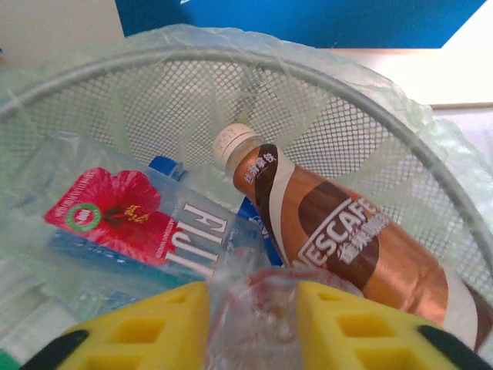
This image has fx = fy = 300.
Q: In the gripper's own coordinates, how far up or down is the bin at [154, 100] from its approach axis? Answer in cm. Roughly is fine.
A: up: 4
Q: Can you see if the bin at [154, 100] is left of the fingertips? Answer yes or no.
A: Yes.
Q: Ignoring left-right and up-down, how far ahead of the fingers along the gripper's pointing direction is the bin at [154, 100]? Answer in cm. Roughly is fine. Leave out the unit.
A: 9
